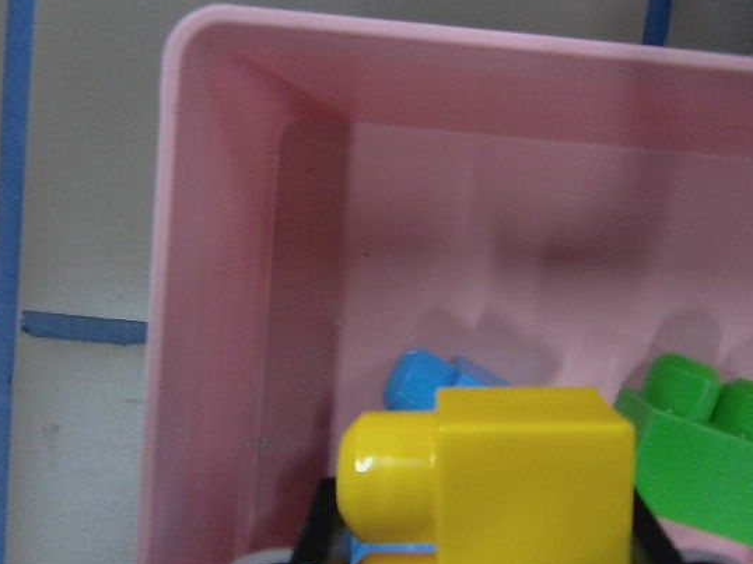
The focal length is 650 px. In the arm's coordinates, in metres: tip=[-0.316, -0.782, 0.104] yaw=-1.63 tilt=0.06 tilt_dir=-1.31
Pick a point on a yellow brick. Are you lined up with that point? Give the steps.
Yellow brick: at (498, 493)
Going straight down, the gripper lands at: (482, 503)
Gap right in the picture ≈ 0.000 m
Gap up in the picture ≈ 0.015 m
Picture right, in the arm's axes = (cos(yaw), sin(yaw)) = (cos(-1.63), sin(-1.63)) = (-0.059, -0.998)
Picture up, in the arm's axes = (-sin(yaw), cos(yaw)) = (0.998, -0.059)
Move = gap right × picture right + gap up × picture up = 0.000 × (-0.059, -0.998) + 0.015 × (0.998, -0.059) = (0.015, -0.001) m
Goal = tip + move = (-0.316, -0.782) + (0.015, -0.001) = (-0.301, -0.783) m
Distance to move = √(0.015² + (-0.001)²) = 0.015 m
Lined up (within 0.02 m)? 0.015 < 0.02, so yes
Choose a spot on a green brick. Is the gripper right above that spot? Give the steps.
Green brick: at (708, 451)
Going straight down, the gripper lands at: (482, 503)
Gap right in the picture ≈ 0.092 m
Gap up in the picture ≈ -0.015 m (measured in the arm's xy plane; from this camera angle, the point appears above the landing spot)
Picture right, in the arm's axes = (cos(yaw), sin(yaw)) = (cos(-1.63), sin(-1.63)) = (-0.059, -0.998)
Picture up, in the arm's axes = (-sin(yaw), cos(yaw)) = (0.998, -0.059)
Move = gap right × picture right + gap up × picture up = 0.092 × (-0.059, -0.998) + (-0.015) × (0.998, -0.059) = (-0.020, -0.091) m
Goal = tip + move = (-0.316, -0.782) + (-0.020, -0.091) = (-0.336, -0.873) m
Distance to move = √((-0.020)² + (-0.091)²) = 0.093 m
Lined up (within 0.02 m)? 0.093 ≥ 0.02, so no
